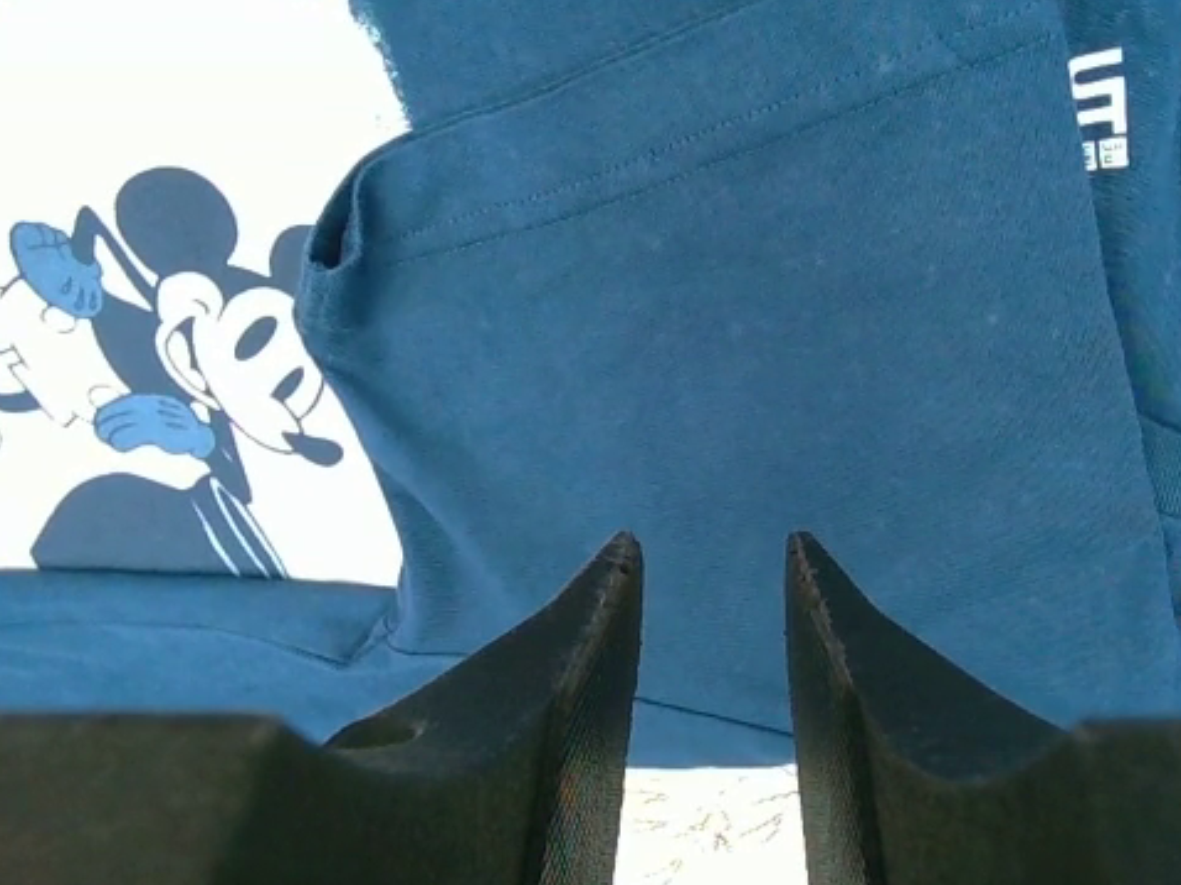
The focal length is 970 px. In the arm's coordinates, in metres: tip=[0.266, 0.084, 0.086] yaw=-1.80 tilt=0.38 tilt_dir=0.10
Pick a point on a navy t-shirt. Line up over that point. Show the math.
Navy t-shirt: at (848, 184)
Where the gripper would land: (758, 355)
Error right in the picture ≈ 0.017 m
Error up in the picture ≈ 0.038 m
Picture right, in the arm's axes = (cos(yaw), sin(yaw)) = (cos(-1.80), sin(-1.80)) = (-0.227, -0.974)
Picture up, in the arm's axes = (-sin(yaw), cos(yaw)) = (0.974, -0.227)
Move = error right × picture right + error up × picture up = 0.017 × (-0.227, -0.974) + 0.038 × (0.974, -0.227) = (0.033, -0.025) m
Goal = tip + move = (0.266, 0.084) + (0.033, -0.025) = (0.299, 0.059) m
Distance to move = √(0.033² + (-0.025)²) = 0.041 m
Lined up to begin with (within 0.02 m)? 0.041 ≥ 0.02, so no
